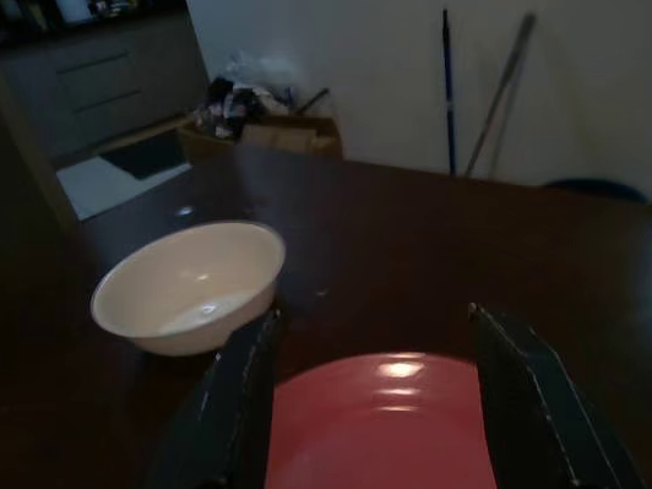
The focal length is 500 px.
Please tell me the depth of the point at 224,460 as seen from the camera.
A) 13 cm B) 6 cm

B)

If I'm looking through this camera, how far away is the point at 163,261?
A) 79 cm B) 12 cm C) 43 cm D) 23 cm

C)

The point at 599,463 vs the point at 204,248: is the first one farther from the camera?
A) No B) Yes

A)

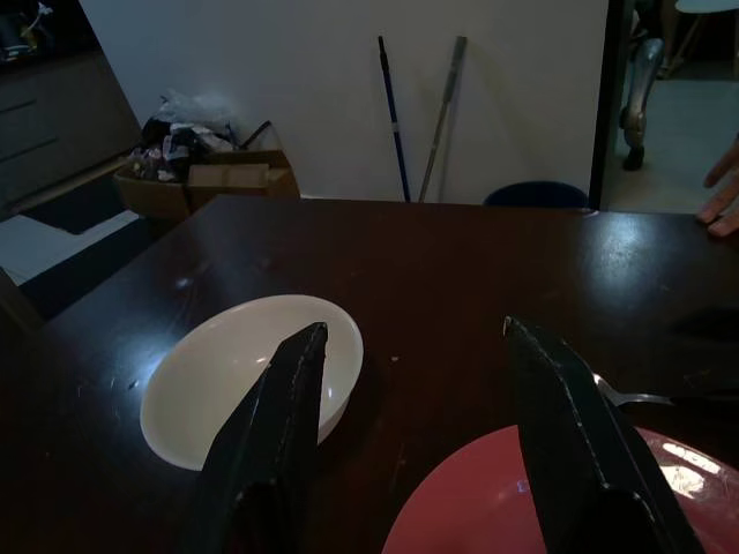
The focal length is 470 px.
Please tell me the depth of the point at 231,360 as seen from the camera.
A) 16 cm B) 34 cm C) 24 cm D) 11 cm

B)

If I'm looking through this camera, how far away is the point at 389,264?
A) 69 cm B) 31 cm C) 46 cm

C)

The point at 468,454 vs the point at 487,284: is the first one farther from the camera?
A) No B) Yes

A)

